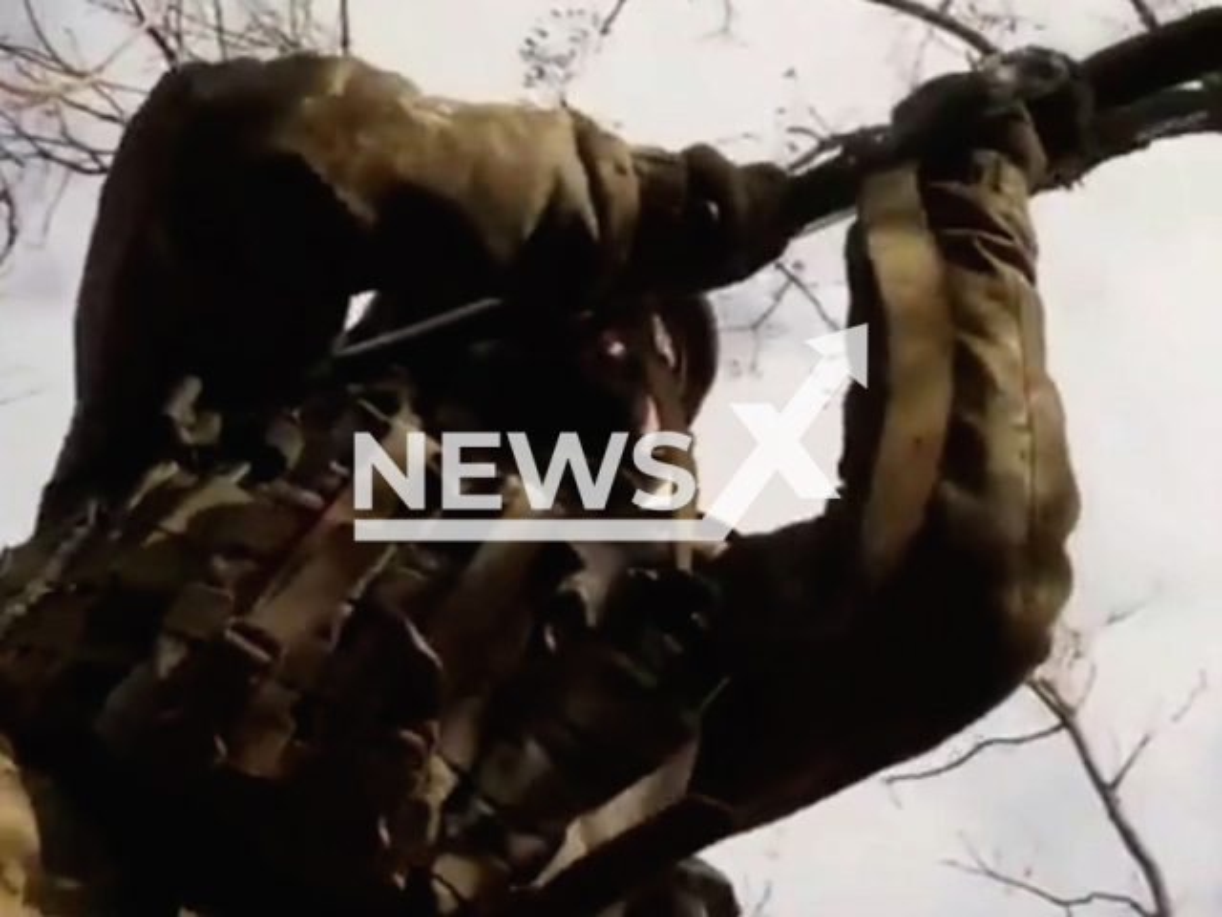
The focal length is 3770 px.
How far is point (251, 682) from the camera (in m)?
2.113
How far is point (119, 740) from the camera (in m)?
2.132
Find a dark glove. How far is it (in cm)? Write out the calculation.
Pixel: (1003, 113)
Endpoints: (892, 123), (1093, 106)
Size in pixels = √((1093 − 892)² + (123 − 106)²) = 202 px
Physical size ≈ 11.8 cm
Depth = focal length × physical size / size in pixels = 3770 × 11.8 / 202 = 220.2 cm
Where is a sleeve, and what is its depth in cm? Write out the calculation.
Pixel: (350, 222)
Endpoints: (81, 285), (774, 170)
Size in pixels = √((774 − 81)² + (285 − 170)²) = 702 px
Physical size ≈ 41.9 cm
Depth = focal length × physical size / size in pixels = 3770 × 41.9 / 702 = 225.0 cm
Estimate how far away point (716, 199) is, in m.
2.263
